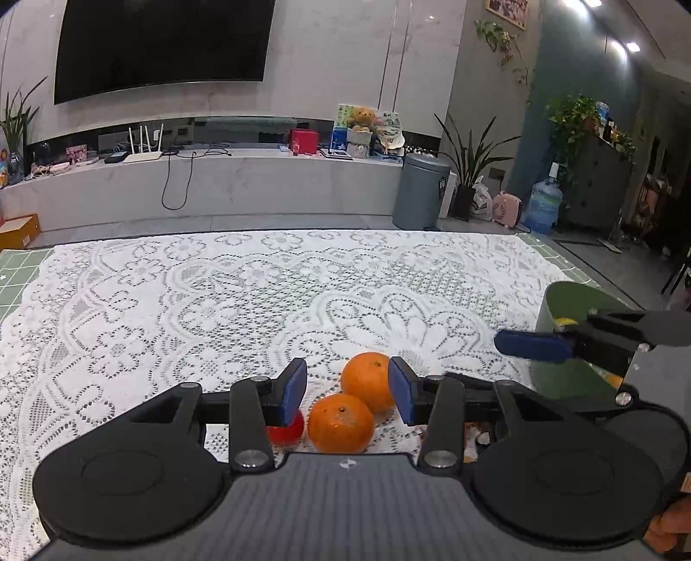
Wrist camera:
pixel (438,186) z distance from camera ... 1.59 metres
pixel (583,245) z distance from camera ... 2.26 metres
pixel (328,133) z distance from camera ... 1.76 metres
